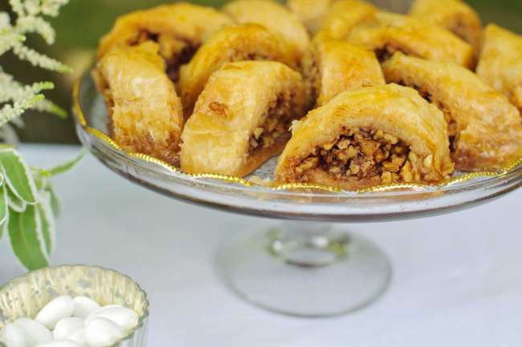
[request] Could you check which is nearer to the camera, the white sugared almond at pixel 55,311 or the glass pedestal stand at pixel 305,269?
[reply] The white sugared almond
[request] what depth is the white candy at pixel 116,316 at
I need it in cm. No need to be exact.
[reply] Approx. 51 cm
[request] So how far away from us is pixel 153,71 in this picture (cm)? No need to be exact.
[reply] Approx. 58 cm
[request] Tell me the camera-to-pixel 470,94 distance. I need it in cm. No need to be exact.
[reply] Approx. 59 cm
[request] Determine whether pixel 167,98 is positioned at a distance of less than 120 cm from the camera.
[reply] Yes
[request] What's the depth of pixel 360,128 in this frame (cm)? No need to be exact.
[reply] Approx. 55 cm
